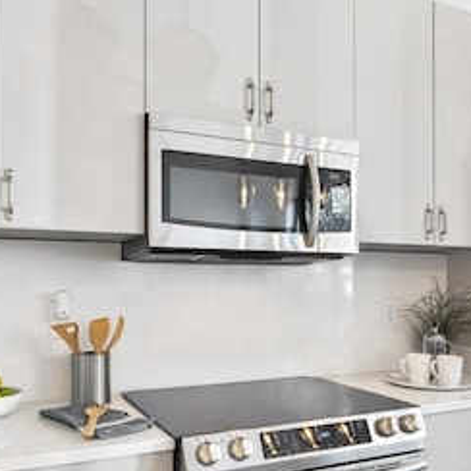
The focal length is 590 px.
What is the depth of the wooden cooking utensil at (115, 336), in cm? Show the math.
Opposite edges: (123, 315), (107, 352)
Real size ≈ 13.5 cm
Size in the image = sqrt((123 - 107)^2 + (352 - 315)^2) = 40 px
Distance = focal length * real size / size in the image = 590 * 13.5 / 40 = 199.1 cm
